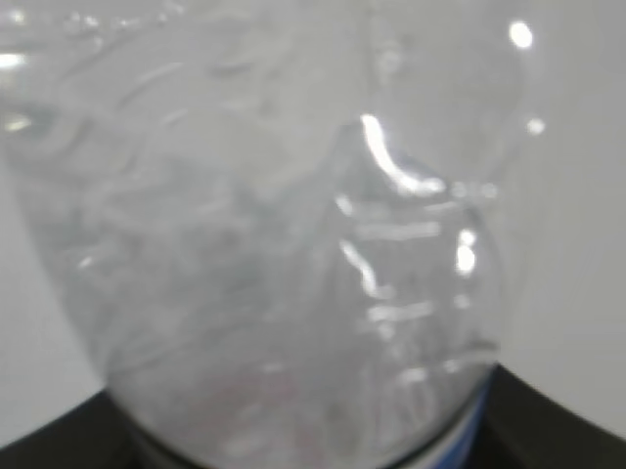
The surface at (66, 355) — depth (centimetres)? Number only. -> 26.3
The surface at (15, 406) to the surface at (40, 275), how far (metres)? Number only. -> 0.063
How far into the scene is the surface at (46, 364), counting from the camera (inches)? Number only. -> 9.8
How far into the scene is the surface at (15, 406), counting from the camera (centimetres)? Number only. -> 23.0
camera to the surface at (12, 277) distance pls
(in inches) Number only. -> 9.1
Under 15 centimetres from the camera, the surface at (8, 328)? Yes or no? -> No.
